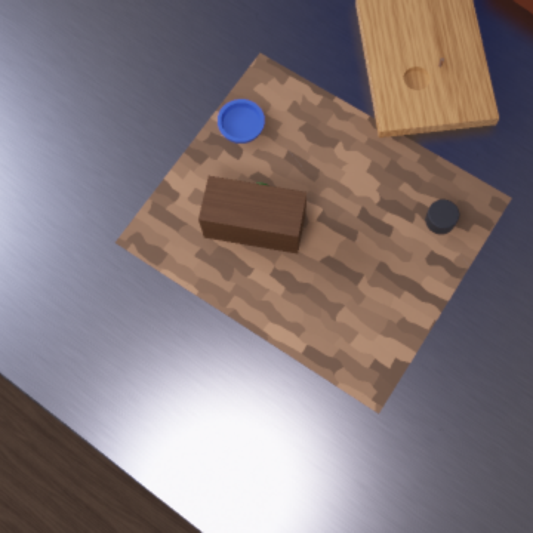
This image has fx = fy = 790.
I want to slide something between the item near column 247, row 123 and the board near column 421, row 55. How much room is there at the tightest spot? 0.13m
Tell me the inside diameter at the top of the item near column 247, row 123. 0.04m
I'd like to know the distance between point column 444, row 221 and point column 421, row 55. 0.21m
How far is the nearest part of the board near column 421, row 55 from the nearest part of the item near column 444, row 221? 0.09m
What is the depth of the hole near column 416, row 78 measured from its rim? 0.01m
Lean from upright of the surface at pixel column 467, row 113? 88°
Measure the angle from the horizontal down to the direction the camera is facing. 73°
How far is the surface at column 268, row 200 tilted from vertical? 90°
